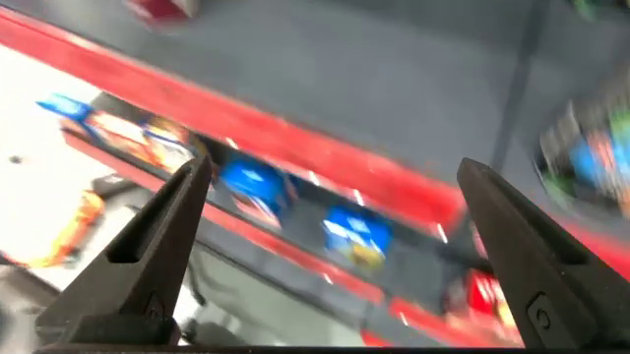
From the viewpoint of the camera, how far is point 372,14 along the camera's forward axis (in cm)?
31.1

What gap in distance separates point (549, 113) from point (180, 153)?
1.768ft

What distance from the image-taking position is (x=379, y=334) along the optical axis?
2.829 feet

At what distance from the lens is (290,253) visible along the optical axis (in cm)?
62.9

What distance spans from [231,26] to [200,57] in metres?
0.047

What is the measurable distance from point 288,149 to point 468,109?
5.88 inches

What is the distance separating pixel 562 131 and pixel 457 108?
0.074 metres

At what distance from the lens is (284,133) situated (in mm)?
261

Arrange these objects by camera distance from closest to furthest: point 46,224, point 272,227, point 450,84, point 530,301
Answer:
point 530,301 → point 450,84 → point 272,227 → point 46,224

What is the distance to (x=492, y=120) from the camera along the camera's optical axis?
253mm

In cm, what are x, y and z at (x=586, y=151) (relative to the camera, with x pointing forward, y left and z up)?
(19.5, -16.9, 1.5)

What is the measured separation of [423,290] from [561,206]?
40.0cm

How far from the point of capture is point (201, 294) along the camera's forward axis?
3.365 feet

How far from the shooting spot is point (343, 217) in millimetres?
518

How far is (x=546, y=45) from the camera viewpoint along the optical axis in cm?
29.1

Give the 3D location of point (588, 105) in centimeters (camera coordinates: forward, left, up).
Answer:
(18.5, -16.1, 4.2)

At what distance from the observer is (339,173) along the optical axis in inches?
10.32

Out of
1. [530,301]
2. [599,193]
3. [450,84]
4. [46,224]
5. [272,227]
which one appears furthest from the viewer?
[46,224]

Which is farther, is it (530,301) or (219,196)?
(219,196)

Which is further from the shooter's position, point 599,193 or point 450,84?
point 450,84

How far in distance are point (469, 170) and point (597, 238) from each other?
0.564ft

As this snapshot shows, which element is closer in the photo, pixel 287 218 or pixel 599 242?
pixel 599 242

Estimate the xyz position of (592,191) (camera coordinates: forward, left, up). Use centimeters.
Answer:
(20.8, -18.4, -1.0)
